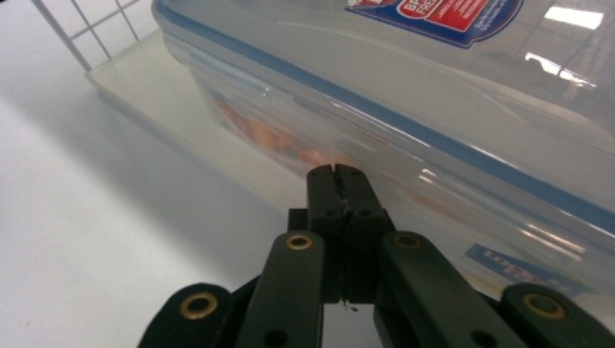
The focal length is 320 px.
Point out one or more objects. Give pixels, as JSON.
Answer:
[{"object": "container", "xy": [434, 94]}]

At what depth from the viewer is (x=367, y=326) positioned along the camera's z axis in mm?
129

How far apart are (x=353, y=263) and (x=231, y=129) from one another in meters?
0.123

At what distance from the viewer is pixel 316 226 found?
7.9cm

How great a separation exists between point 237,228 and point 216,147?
50mm

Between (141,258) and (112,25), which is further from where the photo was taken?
(112,25)

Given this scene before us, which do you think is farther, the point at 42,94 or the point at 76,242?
the point at 42,94

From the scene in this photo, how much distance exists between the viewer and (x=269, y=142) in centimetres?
16.1

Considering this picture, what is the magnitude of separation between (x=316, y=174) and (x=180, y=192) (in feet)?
0.325

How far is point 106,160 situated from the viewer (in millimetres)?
186

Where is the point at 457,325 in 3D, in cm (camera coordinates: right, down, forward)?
(2.4, 2.4, 5.0)

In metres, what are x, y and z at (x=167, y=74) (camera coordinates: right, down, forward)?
(-0.092, -0.065, 0.207)

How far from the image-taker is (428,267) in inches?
2.49

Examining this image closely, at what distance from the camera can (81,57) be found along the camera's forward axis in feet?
0.767

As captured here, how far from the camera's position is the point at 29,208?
0.558 feet

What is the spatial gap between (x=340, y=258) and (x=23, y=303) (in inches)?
6.09

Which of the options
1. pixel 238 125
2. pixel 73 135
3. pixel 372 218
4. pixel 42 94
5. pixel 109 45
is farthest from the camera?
pixel 109 45

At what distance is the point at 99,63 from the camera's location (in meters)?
0.216
